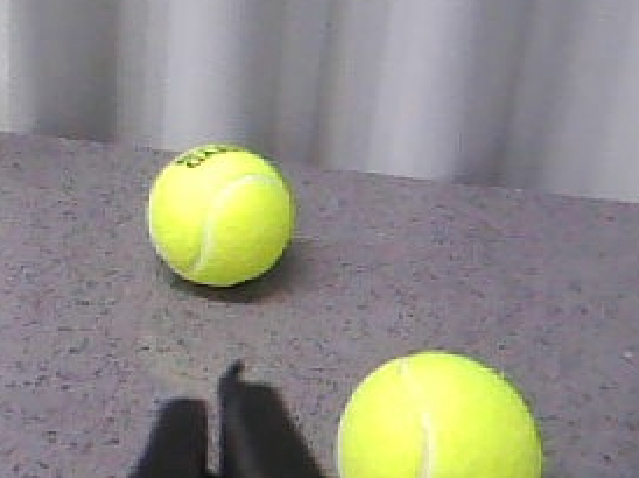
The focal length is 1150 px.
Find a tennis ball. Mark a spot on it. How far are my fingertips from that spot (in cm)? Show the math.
Where the fingertips would meet: at (229, 477), depth ~ 11.7 cm
Tennis ball: at (437, 434), depth ~ 35.8 cm
Forward = object depth - fingertip depth = 35.8 - 11.7 = 24.1 cm
Right of the fingertips ~ 7.1 cm
Down from the fingertips ~ 5.3 cm
Total distance = sqrt(forward**2 + right**2 + down**2) = sqrt(24.1**2 + 7.1**2 + 5.3**2) = 25.7 cm
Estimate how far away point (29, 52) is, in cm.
66.3
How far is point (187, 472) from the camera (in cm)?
9.5
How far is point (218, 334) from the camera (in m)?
0.500
